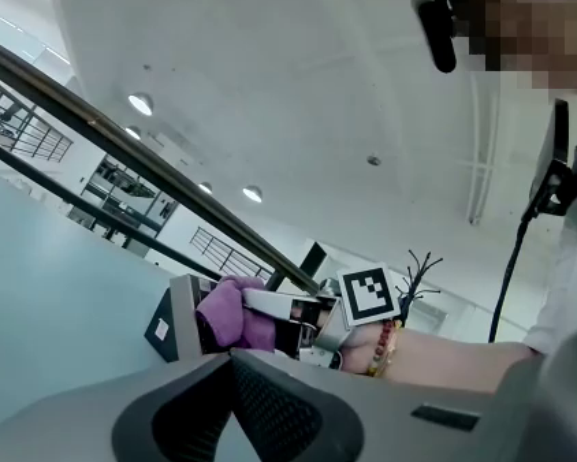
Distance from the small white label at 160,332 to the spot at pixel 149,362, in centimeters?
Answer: 3.8 cm
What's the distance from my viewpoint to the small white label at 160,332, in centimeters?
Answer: I'd estimate 19.2 cm.
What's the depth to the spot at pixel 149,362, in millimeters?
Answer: Estimated at 170 mm.
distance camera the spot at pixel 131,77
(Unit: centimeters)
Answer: Somewhere near 298.6 cm.
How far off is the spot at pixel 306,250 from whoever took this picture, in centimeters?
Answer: 559.4 cm.
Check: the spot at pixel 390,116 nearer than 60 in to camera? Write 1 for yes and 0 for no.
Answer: 0
